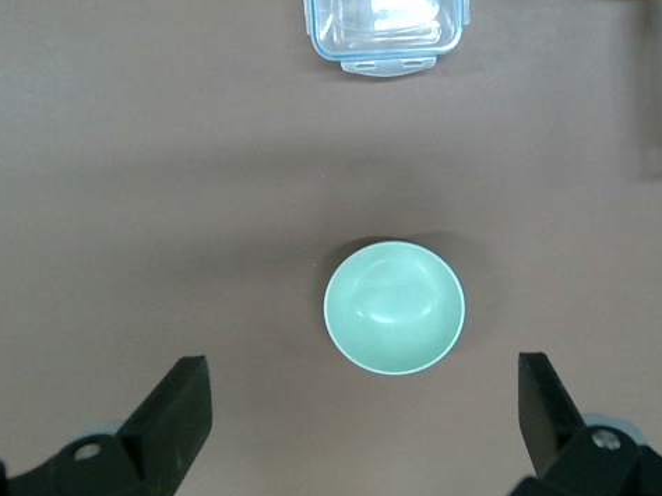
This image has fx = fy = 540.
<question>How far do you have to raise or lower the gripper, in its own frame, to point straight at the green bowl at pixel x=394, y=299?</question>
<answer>Down: 12.3 cm.</answer>
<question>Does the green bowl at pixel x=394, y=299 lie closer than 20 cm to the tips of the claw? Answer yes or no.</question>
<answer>No.</answer>
